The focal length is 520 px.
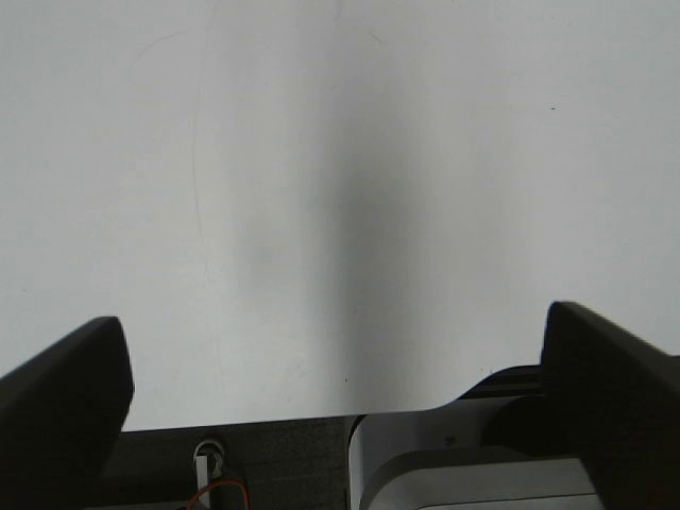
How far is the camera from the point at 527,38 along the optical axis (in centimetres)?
32.8

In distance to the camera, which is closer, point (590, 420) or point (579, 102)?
point (590, 420)

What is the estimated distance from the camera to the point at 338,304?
0.326 m

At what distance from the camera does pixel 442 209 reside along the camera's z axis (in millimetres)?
328

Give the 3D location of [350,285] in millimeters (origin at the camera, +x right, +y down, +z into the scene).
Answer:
(8, 33, 326)

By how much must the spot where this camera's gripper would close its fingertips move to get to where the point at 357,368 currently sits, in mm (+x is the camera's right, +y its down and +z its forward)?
(12, 53, 206)

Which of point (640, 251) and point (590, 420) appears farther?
point (640, 251)

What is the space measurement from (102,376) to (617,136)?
0.329 m

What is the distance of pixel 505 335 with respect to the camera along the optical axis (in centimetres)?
33.1

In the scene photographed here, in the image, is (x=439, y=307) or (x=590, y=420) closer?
(x=590, y=420)

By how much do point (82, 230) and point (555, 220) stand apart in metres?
0.291

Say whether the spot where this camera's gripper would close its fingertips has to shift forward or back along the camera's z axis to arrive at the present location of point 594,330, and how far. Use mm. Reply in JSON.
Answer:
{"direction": "back", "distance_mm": 18}

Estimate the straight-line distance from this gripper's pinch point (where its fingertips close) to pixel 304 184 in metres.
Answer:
0.214

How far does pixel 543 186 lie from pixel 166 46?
0.812 feet

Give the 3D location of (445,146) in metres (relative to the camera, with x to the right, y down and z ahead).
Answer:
(0.067, -0.054, 0.328)

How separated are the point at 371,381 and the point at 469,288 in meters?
0.085

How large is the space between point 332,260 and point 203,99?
12.6cm

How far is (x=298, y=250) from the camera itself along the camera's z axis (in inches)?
12.78

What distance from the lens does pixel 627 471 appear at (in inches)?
3.65

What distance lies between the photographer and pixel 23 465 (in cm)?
8.3

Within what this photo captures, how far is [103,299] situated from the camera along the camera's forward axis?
1.050 feet

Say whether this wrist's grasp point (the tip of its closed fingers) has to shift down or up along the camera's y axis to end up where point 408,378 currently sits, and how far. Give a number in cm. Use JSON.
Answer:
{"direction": "down", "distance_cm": 6.0}

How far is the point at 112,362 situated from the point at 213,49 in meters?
0.252

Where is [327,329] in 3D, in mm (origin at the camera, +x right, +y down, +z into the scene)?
(-6, 61, 326)

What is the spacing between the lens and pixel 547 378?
12.1 centimetres
